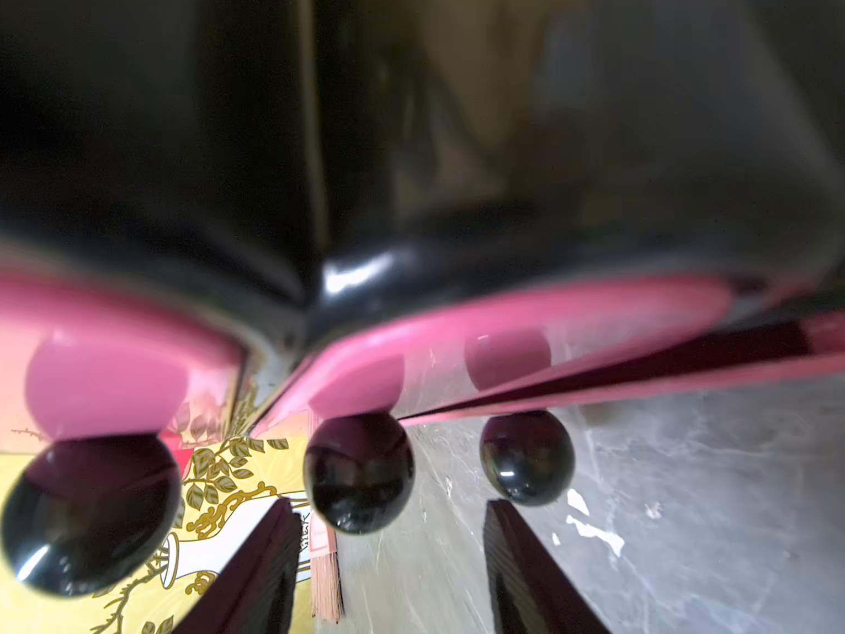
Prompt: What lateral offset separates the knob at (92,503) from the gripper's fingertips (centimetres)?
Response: left: 6.2 cm

